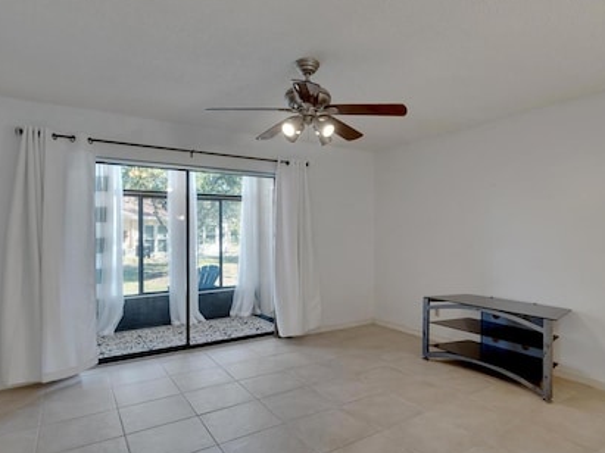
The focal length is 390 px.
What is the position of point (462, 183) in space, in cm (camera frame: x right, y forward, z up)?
(185, 424, 49)

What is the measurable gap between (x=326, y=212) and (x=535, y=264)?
2.61 m

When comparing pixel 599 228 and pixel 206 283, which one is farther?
pixel 206 283

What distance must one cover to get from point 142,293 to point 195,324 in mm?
811

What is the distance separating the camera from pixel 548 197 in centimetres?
340

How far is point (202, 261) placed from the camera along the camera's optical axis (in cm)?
579

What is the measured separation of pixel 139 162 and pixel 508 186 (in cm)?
376

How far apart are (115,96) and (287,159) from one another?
6.41 feet

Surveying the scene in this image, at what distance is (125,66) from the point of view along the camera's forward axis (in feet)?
9.46

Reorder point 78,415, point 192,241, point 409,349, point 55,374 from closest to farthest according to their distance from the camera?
1. point 78,415
2. point 55,374
3. point 409,349
4. point 192,241

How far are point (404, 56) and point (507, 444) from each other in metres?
2.58

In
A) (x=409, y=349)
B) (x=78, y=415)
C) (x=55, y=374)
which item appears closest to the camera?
(x=78, y=415)

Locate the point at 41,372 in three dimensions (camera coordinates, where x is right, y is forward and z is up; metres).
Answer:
(-2.20, 3.56, -1.26)

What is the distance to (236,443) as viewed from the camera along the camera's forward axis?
8.22 ft

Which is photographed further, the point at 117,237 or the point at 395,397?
the point at 117,237

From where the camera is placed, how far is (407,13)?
2.01 meters

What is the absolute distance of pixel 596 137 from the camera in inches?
119

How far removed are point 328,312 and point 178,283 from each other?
6.77 ft

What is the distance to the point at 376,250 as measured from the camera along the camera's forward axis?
554 centimetres

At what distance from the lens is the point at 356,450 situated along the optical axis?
233 centimetres

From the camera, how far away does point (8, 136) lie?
11.9 ft

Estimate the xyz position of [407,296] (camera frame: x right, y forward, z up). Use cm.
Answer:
(141, 500, -93)
